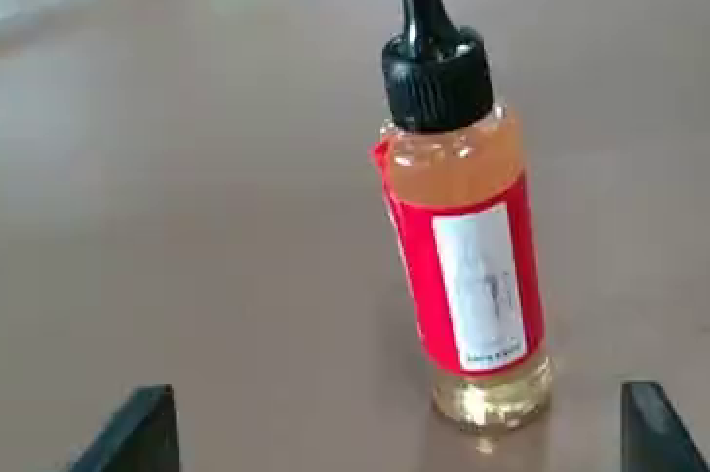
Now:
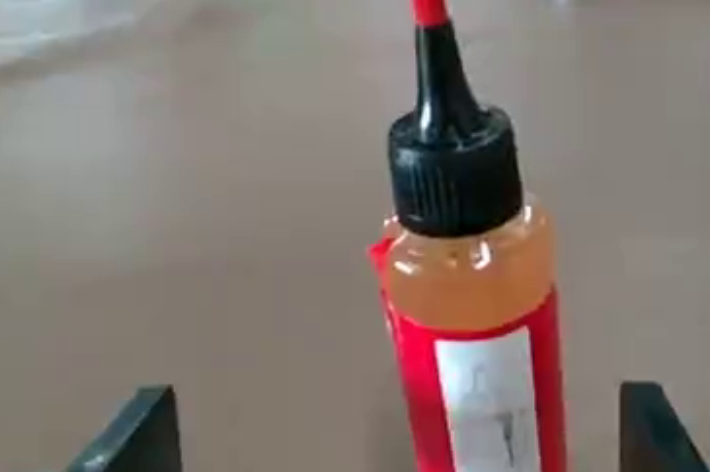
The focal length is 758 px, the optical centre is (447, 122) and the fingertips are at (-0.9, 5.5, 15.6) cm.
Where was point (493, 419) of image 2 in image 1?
[482, 281]
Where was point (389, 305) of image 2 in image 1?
[390, 195]
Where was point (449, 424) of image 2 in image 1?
[446, 288]
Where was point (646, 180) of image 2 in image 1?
[595, 100]
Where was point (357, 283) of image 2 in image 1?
[341, 212]
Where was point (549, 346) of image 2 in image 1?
[522, 217]
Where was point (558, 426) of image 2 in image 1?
[534, 284]
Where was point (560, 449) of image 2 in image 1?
[537, 305]
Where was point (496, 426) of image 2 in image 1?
[485, 287]
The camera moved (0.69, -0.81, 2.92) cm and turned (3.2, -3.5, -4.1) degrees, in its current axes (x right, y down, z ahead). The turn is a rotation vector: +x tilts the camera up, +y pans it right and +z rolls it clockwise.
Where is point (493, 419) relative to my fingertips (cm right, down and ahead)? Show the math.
Match in image 1: (482, 281)
Lens distortion: small
With the camera's turn undone = (482, 281) rotated by (-3.2, 3.5, 4.1) degrees = (516, 330)
Parallax in y = 330 - 419 = -89 px
Pixels from centre = 330 - 122 = 208 px
Depth = (focal length * move down - pixels from centre * move ahead) / parallax = (758 * (-0.81) - 208 * 2.92) / (-89) = (-613.98 - 607.36) / (-89) = -1221.34 / (-89) = 13.7 cm
Right of the camera = (x - centre x) * depth / focal length = (493 - 447) * 13.7 / 758 = 0.8 cm
Down from the camera = (y - centre y) * depth / focal length = (419 - 122) * 13.7 / 758 = 5.4 cm
From the fingertips = (right, down, depth) - fingertips = (0.8, 5.4, 13.7) - (-0.9, 5.5, 15.6) = (1.7, -0.1, -1.9) cm
Is that point where the fingertips would close? yes
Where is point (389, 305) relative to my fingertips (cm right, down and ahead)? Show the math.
Match in image 1: (390, 195)
Lens distortion: small
With the camera's turn undone = (390, 195) rotated by (-3.2, 3.5, 4.1) degrees = (430, 235)
Parallax in y = 235 - 305 = -70 px
Pixels from centre = 235 - 122 = 113 px
Depth = (focal length * move down - pixels from centre * move ahead) / parallax = (758 * (-0.81) - 113 * 2.92) / (-70) = (-613.98 - 329.96) / (-70) = -943.94 / (-70) = 13.5 cm
Right of the camera = (x - centre x) * depth / focal length = (389 - 447) * 13.5 / 758 = -1.0 cm
Down from the camera = (y - centre y) * depth / focal length = (305 - 122) * 13.5 / 758 = 3.3 cm
From the fingertips = (right, down, depth) - fingertips = (-1.0, 3.3, 13.5) - (-0.9, 5.5, 15.6) = (-0.1, -2.2, -2.1) cm
Is that point where the fingertips would close? no
